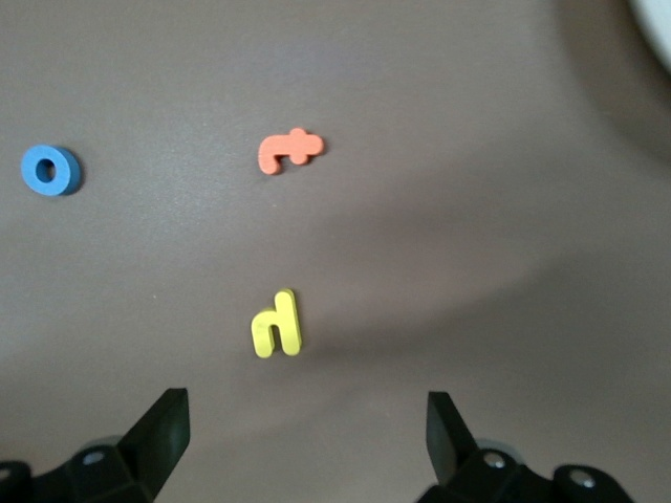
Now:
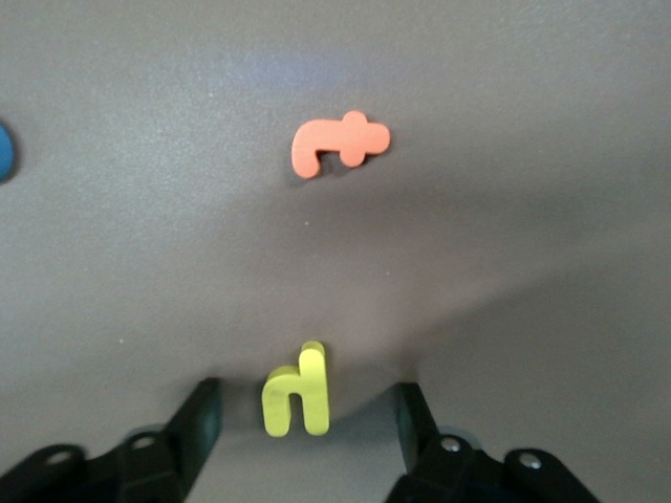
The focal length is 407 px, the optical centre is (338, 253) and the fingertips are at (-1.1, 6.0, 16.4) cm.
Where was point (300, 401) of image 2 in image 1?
[278, 330]
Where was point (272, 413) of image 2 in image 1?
[259, 340]
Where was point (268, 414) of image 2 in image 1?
[257, 341]
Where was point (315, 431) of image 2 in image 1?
[290, 352]
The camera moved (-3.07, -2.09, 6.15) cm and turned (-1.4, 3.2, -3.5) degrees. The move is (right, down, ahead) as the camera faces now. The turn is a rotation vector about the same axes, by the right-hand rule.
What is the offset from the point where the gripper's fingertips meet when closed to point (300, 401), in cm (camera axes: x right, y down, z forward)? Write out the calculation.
Match in image 1: (278, 330)
Lens distortion: small
Corrected for the turn = (278, 330) rotated by (1.4, -3.2, 3.5) degrees = (251, 316)
Disparity in y = 316 - 401 = -85 px
Pixels from centre = 316 - 253 = 63 px
Depth = (focal length · move down - pixels from centre · move ahead) / disparity = (407 · (-2.09) - 63 · 6.15) / (-85) = (-850.63 - 387.45) / (-85) = -1238.08 / (-85) = 14.6 cm
Right of the camera = (x - centre x) · depth / focal length = (300 - 338) · 14.6 / 407 = -1.4 cm
Down from the camera = (y - centre y) · depth / focal length = (401 - 253) · 14.6 / 407 = 5.3 cm
From the fingertips = (right, down, depth) - fingertips = (-1.4, 5.3, 14.6) - (-1.1, 6.0, 16.4) = (-0.3, -0.7, -1.8) cm
Between the fingers? yes
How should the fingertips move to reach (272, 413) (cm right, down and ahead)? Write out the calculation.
Match in image 1: (259, 340)
Lens distortion: small
Corrected for the turn = (259, 340) rotated by (1.4, -3.2, 3.5) degrees = (231, 325)
Disparity in y = 325 - 413 = -88 px
Pixels from centre = 325 - 253 = 72 px
Depth = (focal length · move down - pixels from centre · move ahead) / disparity = (407 · (-2.09) - 72 · 6.15) / (-88) = (-850.63 - 442.8) / (-88) = -1293.43 / (-88) = 14.7 cm
Right of the camera = (x - centre x) · depth / focal length = (272 - 338) · 14.7 / 407 = -2.4 cm
Down from the camera = (y - centre y) · depth / focal length = (413 - 253) · 14.7 / 407 = 5.8 cm
From the fingertips = (right, down, depth) - fingertips = (-2.4, 5.8, 14.7) - (-1.1, 6.0, 16.4) = (-1.3, -0.2, -1.7) cm
Between the fingers? yes
